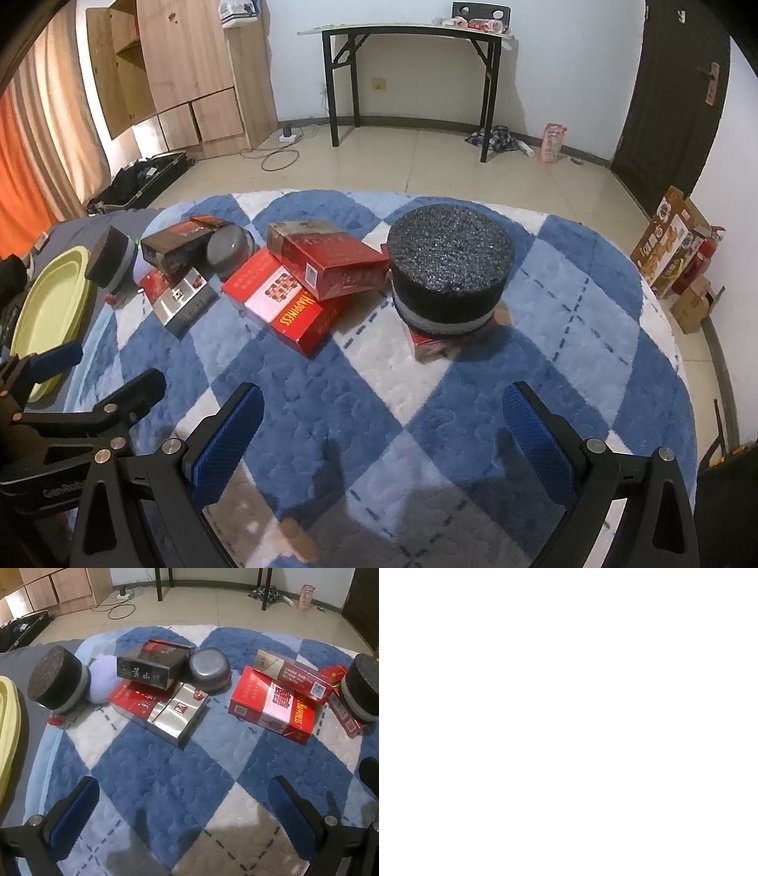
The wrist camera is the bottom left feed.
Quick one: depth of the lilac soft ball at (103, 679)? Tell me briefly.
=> Measured from the camera, the lilac soft ball at (103, 679) is 209 mm away.
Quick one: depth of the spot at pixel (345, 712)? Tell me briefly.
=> Measured from the camera, the spot at pixel (345, 712) is 189 mm away.
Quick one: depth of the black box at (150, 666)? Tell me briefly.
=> Measured from the camera, the black box at (150, 666) is 174 mm away.
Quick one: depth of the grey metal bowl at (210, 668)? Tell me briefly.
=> Measured from the camera, the grey metal bowl at (210, 668) is 204 mm away.
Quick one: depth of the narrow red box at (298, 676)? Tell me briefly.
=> Measured from the camera, the narrow red box at (298, 676) is 180 mm away.
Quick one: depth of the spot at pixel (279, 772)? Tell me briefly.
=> Measured from the camera, the spot at pixel (279, 772) is 176 mm away.
